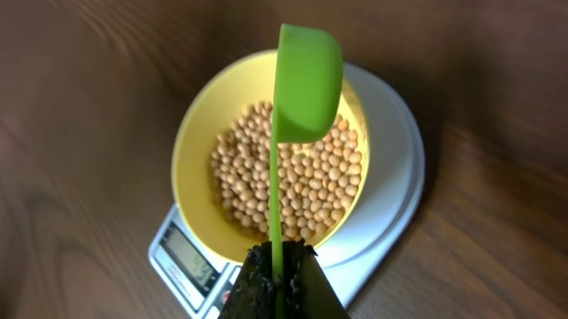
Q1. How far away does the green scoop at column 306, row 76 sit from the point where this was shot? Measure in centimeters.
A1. 12 centimeters

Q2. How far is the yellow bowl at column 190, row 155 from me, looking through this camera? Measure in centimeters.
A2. 21 centimeters

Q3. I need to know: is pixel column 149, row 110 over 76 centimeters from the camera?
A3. nope

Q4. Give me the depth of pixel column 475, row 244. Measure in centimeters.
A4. 20 centimeters

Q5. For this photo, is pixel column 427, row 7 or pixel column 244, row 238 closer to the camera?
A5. pixel column 244, row 238

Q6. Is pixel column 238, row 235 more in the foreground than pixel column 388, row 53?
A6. yep

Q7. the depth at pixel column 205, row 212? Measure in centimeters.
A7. 20 centimeters

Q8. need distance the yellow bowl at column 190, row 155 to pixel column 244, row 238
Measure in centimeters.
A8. 6 centimeters

